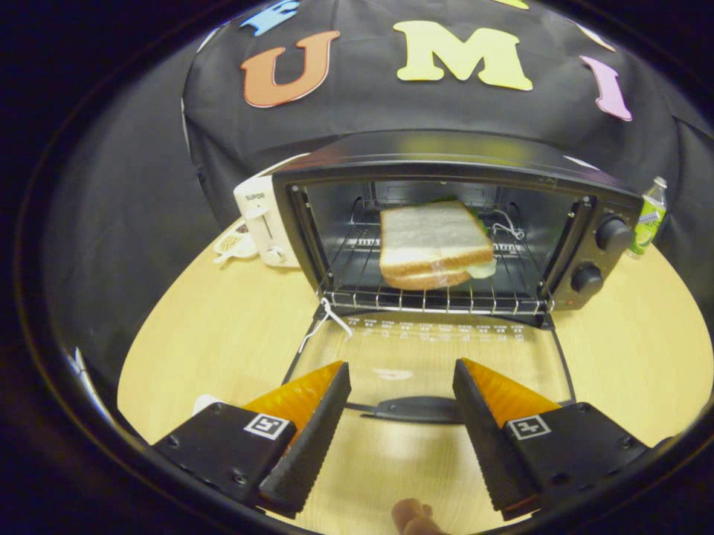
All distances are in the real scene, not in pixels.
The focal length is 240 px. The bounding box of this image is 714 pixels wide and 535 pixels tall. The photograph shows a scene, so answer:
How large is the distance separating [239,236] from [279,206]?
1.113ft

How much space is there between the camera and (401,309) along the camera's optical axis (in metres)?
0.222

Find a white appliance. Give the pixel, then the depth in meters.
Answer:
(262, 219), 0.290 meters

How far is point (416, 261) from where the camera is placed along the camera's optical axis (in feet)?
0.612

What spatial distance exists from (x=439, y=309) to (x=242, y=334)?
0.798 ft

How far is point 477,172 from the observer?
0.126 m

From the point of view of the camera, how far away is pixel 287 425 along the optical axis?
2.68 inches

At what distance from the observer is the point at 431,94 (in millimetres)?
378

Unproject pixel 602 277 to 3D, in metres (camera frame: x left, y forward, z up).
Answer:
(-0.220, 0.130, -0.010)

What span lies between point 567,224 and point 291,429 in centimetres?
23.9

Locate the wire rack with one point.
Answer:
(436, 298)

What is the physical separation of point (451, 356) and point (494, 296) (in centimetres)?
8.0

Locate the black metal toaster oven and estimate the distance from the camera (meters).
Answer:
[458, 151], 0.152 meters

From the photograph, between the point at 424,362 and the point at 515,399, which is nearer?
the point at 515,399

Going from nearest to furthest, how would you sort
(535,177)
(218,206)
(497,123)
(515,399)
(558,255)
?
(515,399)
(535,177)
(558,255)
(497,123)
(218,206)

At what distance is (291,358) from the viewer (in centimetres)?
23.7

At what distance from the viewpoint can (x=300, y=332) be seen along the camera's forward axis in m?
0.264

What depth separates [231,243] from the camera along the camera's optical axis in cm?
44.9

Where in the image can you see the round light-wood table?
[637, 349]

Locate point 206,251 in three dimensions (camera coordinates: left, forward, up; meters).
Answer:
(0.359, 0.476, 0.043)

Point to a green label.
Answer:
(648, 219)

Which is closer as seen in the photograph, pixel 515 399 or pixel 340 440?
pixel 515 399
